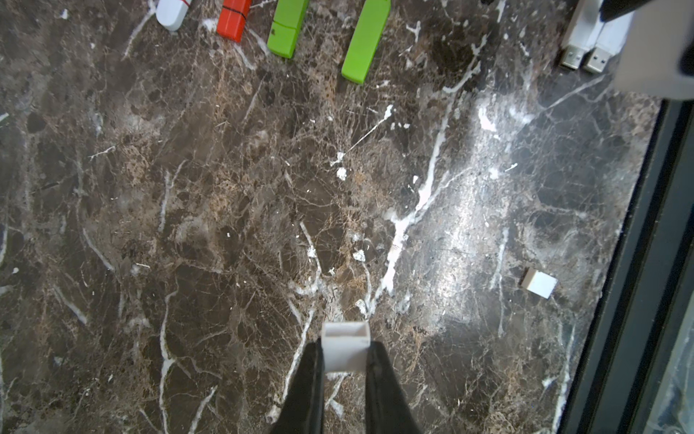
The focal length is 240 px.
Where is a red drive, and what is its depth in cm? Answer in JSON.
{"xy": [227, 23], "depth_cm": 18.1}
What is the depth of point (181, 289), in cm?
20.7
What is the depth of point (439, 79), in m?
0.18
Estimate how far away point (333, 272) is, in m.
0.20
